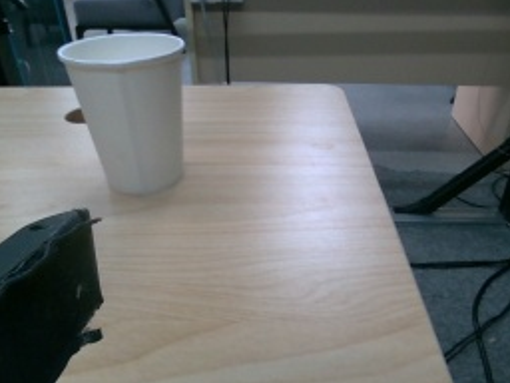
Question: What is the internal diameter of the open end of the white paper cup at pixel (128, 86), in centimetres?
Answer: 6.8 cm.

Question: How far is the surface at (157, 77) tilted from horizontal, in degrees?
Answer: 82°.

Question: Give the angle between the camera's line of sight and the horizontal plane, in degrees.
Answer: 31°.

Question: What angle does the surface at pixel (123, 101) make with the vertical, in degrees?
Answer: 8°.

